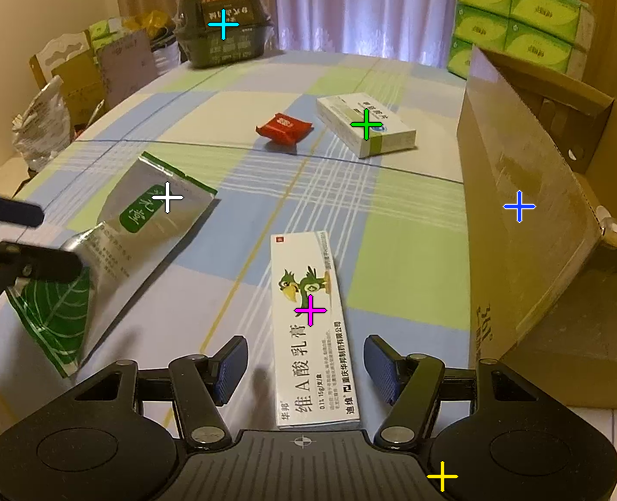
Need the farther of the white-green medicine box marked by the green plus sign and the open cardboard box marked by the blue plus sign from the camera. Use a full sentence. Of the two, the white-green medicine box marked by the green plus sign and the open cardboard box marked by the blue plus sign, the farther is the white-green medicine box.
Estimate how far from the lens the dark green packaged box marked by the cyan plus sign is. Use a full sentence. Measured from the camera, the dark green packaged box marked by the cyan plus sign is 0.513 m away.
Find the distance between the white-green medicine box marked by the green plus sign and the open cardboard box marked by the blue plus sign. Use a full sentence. A string stretched from the white-green medicine box marked by the green plus sign to the open cardboard box marked by the blue plus sign would measure 0.228 m.
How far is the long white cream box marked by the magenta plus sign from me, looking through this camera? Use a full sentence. The long white cream box marked by the magenta plus sign sits 0.155 m from the camera.
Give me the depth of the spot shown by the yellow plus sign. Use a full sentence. From the viewpoint of this photo, the spot shown by the yellow plus sign is 0.041 m away.
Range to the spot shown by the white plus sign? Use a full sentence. In camera coordinates, the spot shown by the white plus sign has a depth of 0.240 m.
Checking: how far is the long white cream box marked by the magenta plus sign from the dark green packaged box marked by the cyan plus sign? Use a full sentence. The long white cream box marked by the magenta plus sign and the dark green packaged box marked by the cyan plus sign sit about 0.620 m from each other.
